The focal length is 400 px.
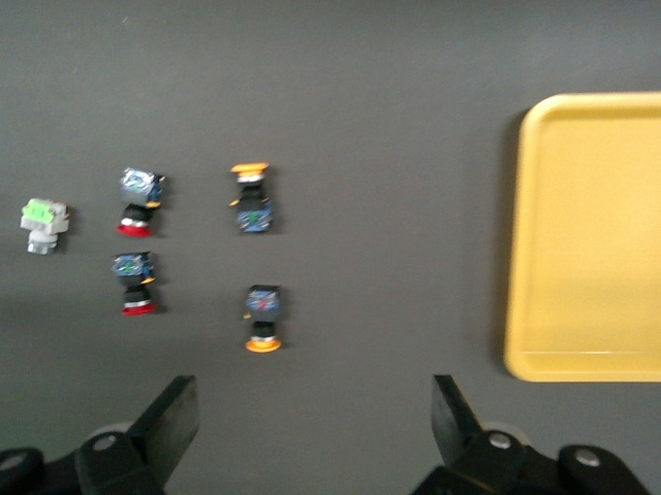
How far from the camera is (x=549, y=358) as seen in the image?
49.6 cm

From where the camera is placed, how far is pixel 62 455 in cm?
56.5

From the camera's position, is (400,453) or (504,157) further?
(400,453)

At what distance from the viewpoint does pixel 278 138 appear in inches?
18.46

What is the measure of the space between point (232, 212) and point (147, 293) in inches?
5.81

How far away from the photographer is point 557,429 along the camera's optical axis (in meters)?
0.523

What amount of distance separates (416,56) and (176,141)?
0.296m

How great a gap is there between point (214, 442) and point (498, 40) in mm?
619

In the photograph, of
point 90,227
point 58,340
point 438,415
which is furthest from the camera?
point 58,340

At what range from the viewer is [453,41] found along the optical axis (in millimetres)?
439

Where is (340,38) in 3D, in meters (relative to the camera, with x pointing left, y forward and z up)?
(-0.008, 0.444, 0.236)

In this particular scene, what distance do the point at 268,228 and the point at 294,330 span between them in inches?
5.46

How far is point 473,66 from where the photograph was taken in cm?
44.3

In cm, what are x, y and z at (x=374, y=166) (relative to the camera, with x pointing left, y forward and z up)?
(-4.8, 47.0, 9.7)

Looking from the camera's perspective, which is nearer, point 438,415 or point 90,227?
point 438,415

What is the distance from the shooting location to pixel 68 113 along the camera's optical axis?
1.553ft

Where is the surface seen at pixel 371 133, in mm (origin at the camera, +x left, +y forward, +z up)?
(-44, 463, 134)

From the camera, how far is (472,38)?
0.437 m

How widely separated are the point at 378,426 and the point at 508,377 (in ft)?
0.597

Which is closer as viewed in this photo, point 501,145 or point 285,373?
point 501,145

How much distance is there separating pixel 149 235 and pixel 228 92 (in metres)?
0.198

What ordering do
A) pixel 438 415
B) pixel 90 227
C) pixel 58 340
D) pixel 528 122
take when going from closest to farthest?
pixel 438 415, pixel 528 122, pixel 90 227, pixel 58 340

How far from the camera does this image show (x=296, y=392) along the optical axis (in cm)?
53.1
